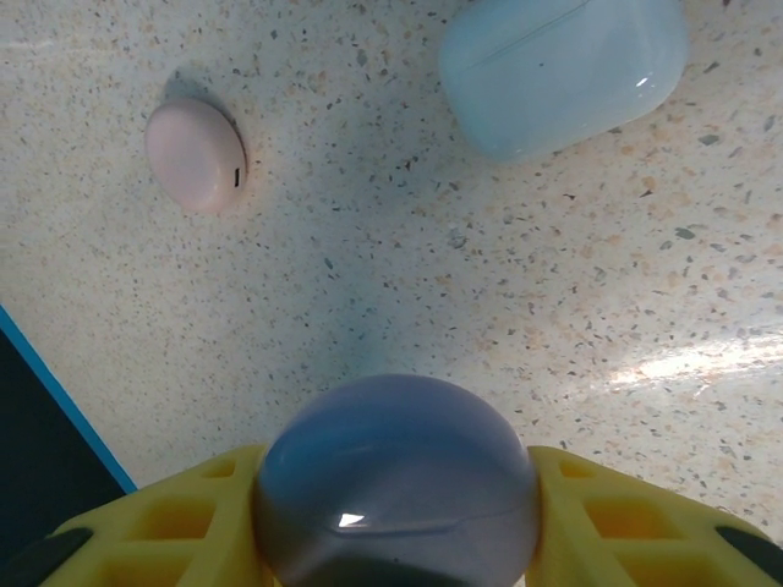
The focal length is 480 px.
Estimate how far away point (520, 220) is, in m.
0.162
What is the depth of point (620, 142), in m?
0.137
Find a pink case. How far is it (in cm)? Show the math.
Position in the image: (196, 152)
Edge pixels: (162, 104), (229, 204)
Apparent size = √((229 - 162)² + (204 - 104)²) = 120 px
Physical size ≈ 4.8 cm
Distance from the camera = focal length × physical size / apparent size = 480 × 4.8 / 120 = 19.2 cm
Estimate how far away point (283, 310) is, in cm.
24.4
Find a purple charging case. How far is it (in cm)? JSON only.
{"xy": [398, 483], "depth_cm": 6.9}
